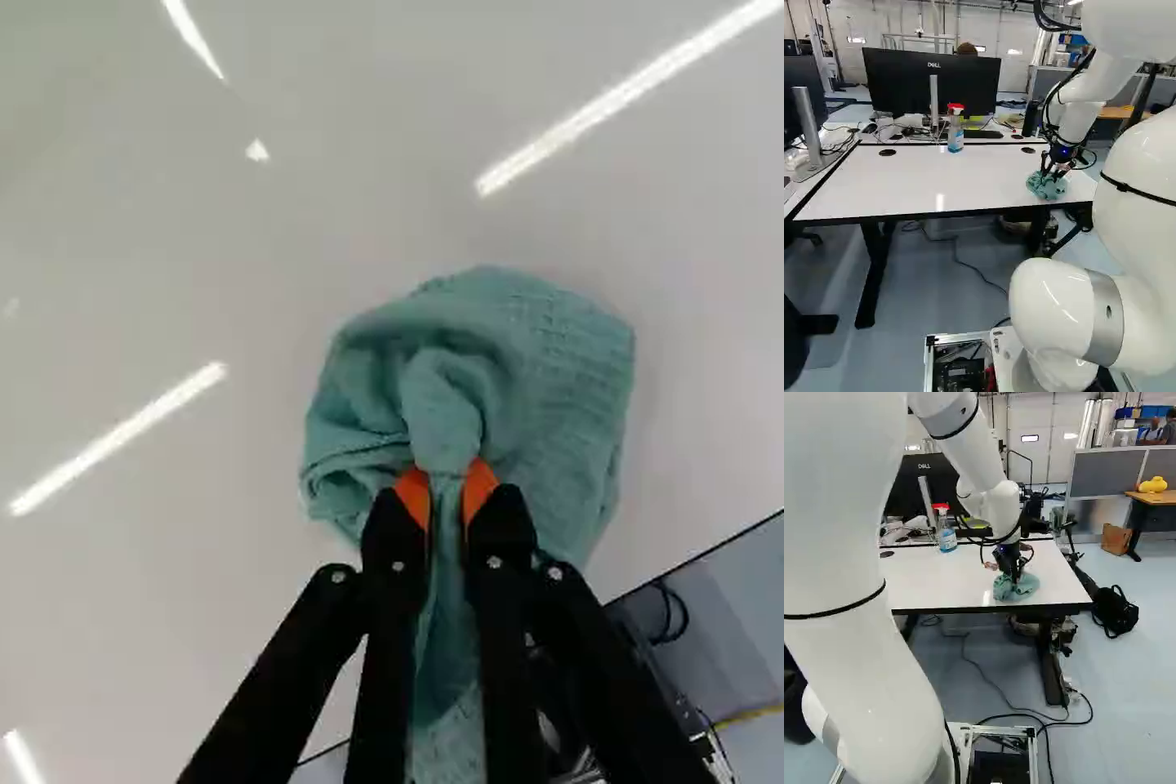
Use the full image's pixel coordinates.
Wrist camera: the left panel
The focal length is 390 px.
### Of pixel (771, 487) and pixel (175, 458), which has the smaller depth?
Pixel (771, 487).

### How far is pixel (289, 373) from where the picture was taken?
241 mm.

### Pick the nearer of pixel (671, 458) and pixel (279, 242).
Pixel (671, 458).

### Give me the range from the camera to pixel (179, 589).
261 mm.

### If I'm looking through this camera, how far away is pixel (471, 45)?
213 mm.

